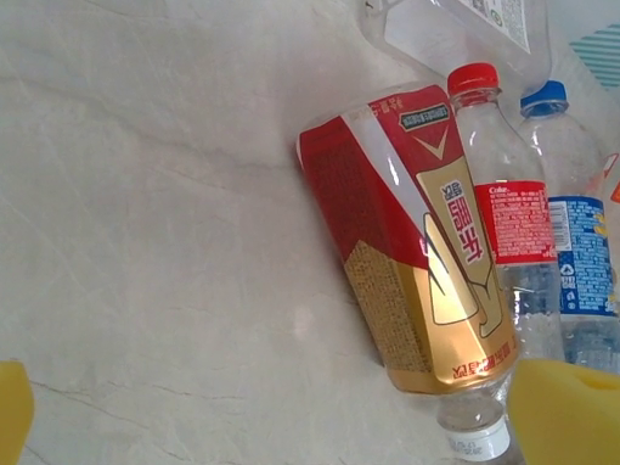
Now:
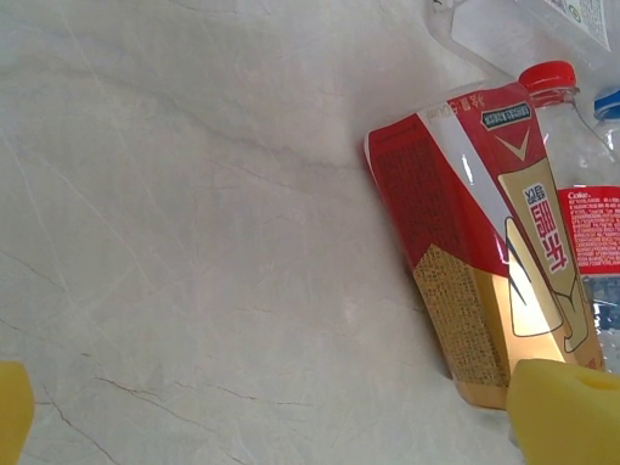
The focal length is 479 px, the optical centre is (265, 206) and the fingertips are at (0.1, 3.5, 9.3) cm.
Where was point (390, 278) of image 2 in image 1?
[323, 273]
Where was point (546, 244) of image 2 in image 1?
[462, 237]
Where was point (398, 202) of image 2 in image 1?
[327, 200]
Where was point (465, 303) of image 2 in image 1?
[390, 295]
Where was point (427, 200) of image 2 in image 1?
[353, 198]
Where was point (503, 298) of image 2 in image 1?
[424, 289]
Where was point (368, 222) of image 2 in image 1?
[302, 220]
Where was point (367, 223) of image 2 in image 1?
[301, 221]
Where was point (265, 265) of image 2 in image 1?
[199, 265]
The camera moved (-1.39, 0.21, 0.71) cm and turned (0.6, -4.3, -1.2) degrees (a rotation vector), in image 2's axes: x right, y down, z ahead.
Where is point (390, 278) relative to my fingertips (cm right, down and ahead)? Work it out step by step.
Same point in image 1: (323, 273)
Lens distortion: small
Without the rotation = (323, 273) rotated by (-0.6, 4.3, 1.2) degrees = (358, 281)
Shift in x = 358 − 390 = -32 px
Pixels from centre = 358 − 265 = 93 px
Depth = (focal length × move right − pixels from centre × move ahead) / shift = (479 × (-1.39) − 93 × 0.71) / (-32) = (-665.81 − 66.03) / (-32) = -731.84 / (-32) = 22.9 cm
Right of the camera = (x − centre x) × depth / focal length = (390 − 265) × 22.9 / 479 = 6.0 cm
Down from the camera = (y − centre y) × depth / focal length = (278 − 206) × 22.9 / 479 = 3.4 cm
From the fingertips = (right, down, depth) − fingertips = (6.0, 3.4, 22.9) − (0.1, 3.5, 9.3) = (5.9, -0.1, 13.6) cm
Between the fingers? no
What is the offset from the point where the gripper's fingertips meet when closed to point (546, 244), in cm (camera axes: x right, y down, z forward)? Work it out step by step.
Same point in image 1: (462, 237)
Lens distortion: small
Without the rotation = (462, 237) rotated by (-0.6, 4.3, 1.2) degrees = (505, 248)
Shift in x = 505 − 546 = -41 px
Pixels from centre = 505 − 265 = 240 px
Depth = (focal length × move right − pixels from centre × move ahead) / shift = (479 × (-1.39) − 240 × 0.71) / (-41) = (-665.81 − 170.4) / (-41) = -836.21 / (-41) = 20.4 cm
Right of the camera = (x − centre x) × depth / focal length = (546 − 265) × 20.4 / 479 = 12.0 cm
Down from the camera = (y − centre y) × depth / focal length = (244 − 206) × 20.4 / 479 = 1.6 cm
From the fingertips = (right, down, depth) − fingertips = (12.0, 1.6, 20.4) − (0.1, 3.5, 9.3) = (11.9, -1.9, 11.1) cm
Between the fingers? no
